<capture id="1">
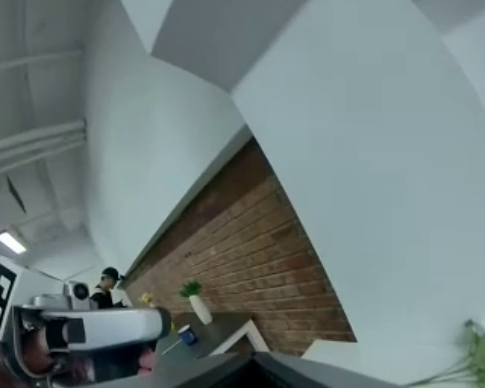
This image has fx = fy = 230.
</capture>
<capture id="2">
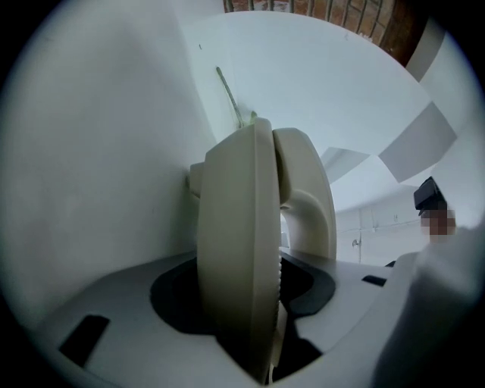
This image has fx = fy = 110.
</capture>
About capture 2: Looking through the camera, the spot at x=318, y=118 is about 29.3 cm away.
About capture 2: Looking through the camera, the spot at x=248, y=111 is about 31.2 cm away.
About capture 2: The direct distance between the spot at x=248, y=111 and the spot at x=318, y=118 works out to 23.2 cm.
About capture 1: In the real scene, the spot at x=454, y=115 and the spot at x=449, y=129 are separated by 2.2 cm, point to point.
